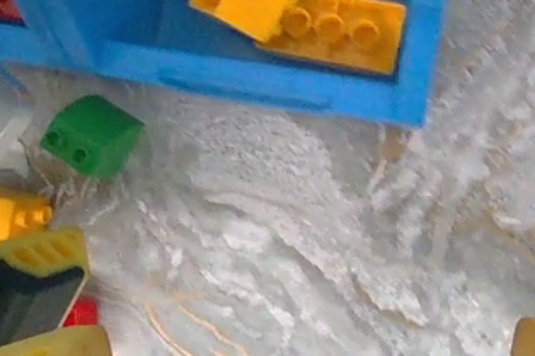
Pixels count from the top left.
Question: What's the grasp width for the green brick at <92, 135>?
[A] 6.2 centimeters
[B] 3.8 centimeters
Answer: B

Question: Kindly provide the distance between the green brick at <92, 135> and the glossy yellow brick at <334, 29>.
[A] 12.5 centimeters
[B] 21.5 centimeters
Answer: A

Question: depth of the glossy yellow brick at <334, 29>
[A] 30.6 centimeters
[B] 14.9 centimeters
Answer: A

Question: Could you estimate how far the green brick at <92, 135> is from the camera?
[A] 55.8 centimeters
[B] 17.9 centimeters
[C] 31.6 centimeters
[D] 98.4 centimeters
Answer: C

